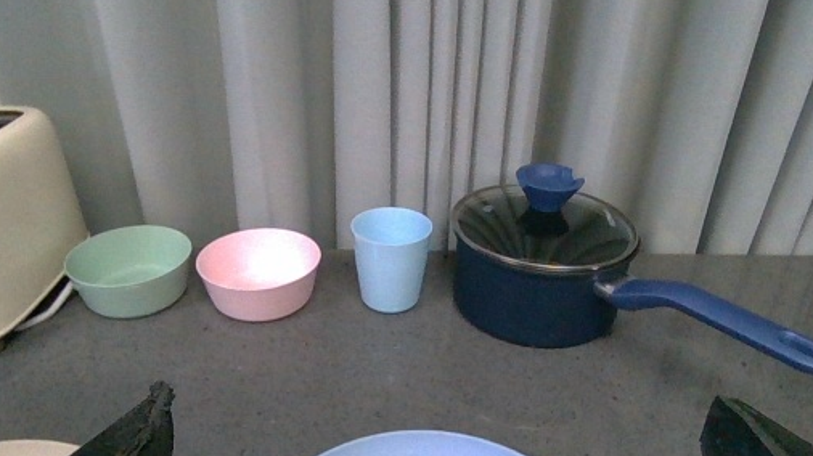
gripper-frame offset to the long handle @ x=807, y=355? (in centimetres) Go 26.8 cm to the right, 18.5 cm down and 25.5 cm forward.
